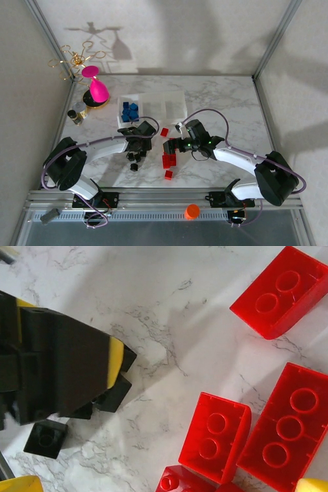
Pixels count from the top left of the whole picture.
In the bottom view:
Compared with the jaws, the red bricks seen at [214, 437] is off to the right.
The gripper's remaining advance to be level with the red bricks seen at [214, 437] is 6.1 cm.
